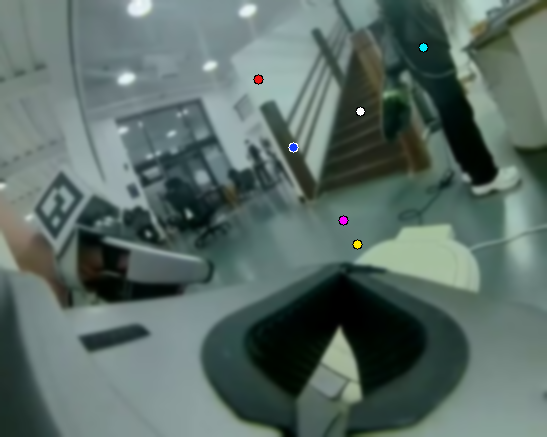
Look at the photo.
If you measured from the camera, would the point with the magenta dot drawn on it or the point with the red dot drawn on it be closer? The point with the magenta dot drawn on it.
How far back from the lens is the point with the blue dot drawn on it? Approximately 2.54 m.
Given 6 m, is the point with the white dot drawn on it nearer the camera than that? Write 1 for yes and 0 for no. 1
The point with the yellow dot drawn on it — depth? Approximately 1.30 m.
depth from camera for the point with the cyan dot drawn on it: Approximately 0.64 m.
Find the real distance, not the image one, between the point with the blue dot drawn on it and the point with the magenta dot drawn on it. Approximately 1.23 m.
